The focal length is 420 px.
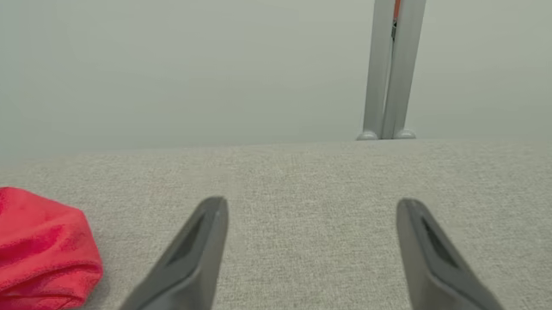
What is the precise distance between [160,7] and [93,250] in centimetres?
47.4

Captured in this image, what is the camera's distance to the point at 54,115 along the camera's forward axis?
69.1cm

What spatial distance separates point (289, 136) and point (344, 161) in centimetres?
34.9

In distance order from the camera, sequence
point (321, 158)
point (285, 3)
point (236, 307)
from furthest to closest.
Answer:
point (285, 3), point (321, 158), point (236, 307)

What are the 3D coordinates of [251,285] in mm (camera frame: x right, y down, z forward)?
(-14, 75, 237)

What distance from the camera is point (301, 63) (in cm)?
66.7

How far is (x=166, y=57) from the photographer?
2.154 ft

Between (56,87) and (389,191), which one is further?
(56,87)

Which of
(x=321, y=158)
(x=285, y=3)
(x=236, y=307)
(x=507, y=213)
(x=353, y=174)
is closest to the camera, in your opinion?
(x=236, y=307)

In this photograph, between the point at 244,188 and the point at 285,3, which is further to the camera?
the point at 285,3

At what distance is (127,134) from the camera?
71.1 cm

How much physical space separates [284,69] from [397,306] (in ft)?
1.648

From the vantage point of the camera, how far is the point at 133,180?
0.352 meters

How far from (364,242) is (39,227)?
191 mm

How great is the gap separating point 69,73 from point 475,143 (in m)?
0.581

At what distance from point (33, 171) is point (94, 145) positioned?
352mm

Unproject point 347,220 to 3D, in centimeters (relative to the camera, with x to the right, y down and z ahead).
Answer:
(5.1, 4.5, 28.8)

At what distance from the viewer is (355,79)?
682mm

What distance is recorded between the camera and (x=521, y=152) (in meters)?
0.390

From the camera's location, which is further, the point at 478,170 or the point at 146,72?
the point at 146,72

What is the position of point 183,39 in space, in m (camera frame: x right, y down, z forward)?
(-0.135, -0.170, 0.646)

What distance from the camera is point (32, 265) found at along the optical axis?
0.686 ft

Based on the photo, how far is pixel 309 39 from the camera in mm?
651
